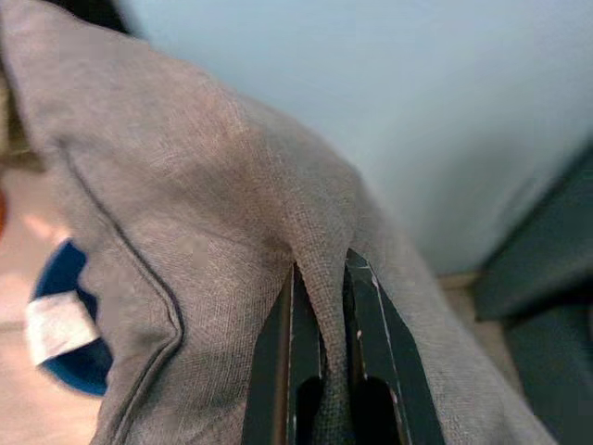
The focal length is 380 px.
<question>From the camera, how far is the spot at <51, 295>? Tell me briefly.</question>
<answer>The spot at <51, 295> lies at roughly 0.502 metres from the camera.</answer>
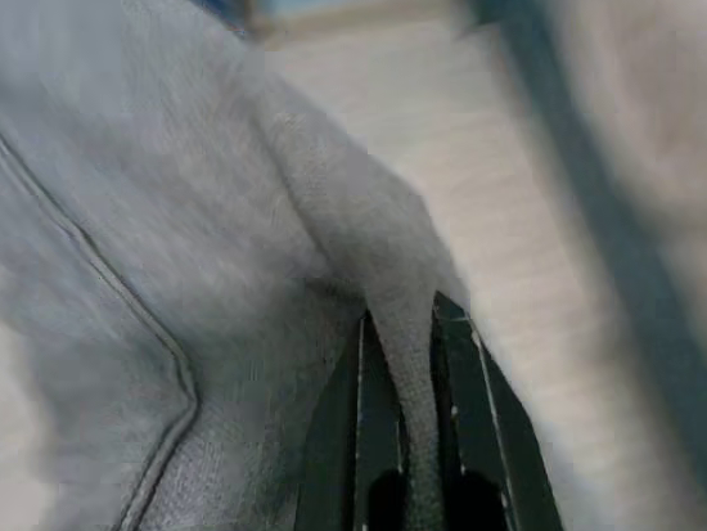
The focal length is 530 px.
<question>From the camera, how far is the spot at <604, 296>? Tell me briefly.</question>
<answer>The spot at <604, 296> lies at roughly 0.802 metres from the camera.</answer>
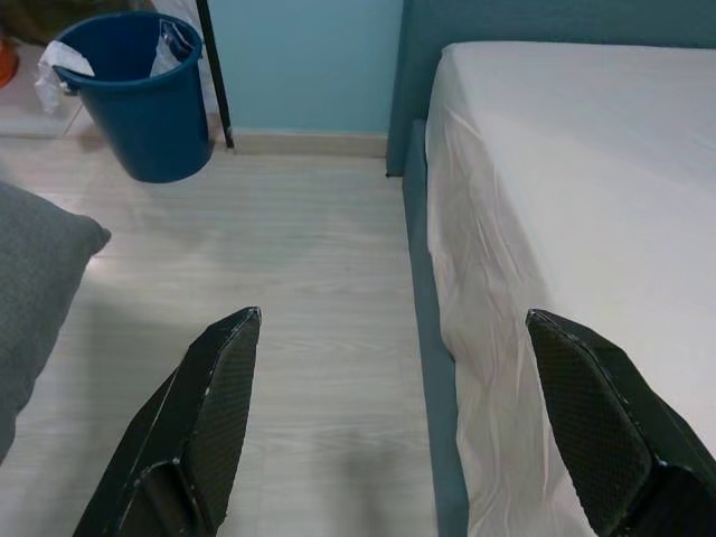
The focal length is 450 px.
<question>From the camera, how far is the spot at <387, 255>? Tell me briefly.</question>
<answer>The spot at <387, 255> lies at roughly 0.999 metres from the camera.</answer>
